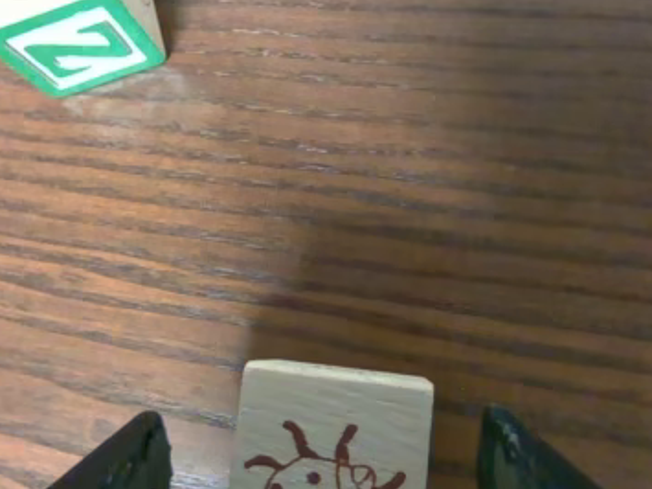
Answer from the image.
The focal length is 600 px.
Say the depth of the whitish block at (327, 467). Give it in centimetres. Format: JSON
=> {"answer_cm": 9.0}
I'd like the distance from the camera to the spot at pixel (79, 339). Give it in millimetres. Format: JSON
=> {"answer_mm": 133}
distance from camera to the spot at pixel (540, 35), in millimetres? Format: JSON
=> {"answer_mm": 134}
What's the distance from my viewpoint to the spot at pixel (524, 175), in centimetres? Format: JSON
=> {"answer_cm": 12.8}
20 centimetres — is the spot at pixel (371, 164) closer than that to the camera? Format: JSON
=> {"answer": true}
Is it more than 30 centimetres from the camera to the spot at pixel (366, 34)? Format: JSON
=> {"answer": false}
